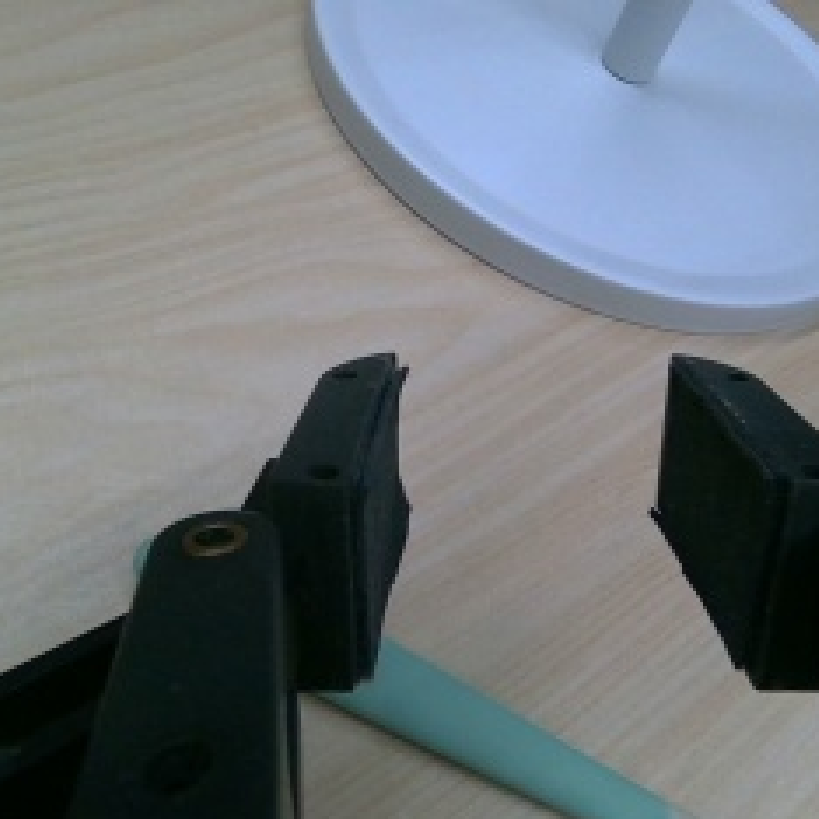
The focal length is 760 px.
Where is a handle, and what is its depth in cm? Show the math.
Position in the image: (495, 743)
Opposite edges: (515, 789), (545, 730)
Size in pixels = √((545 − 515)² + (789 − 730)²) = 66 px
True size ≈ 1.1 cm
Depth = focal length × true size ÷ size in pixels = 760 × 1.1 ÷ 66 = 12.7 cm
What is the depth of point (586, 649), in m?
0.155
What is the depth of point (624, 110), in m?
0.242
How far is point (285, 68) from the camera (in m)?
0.223
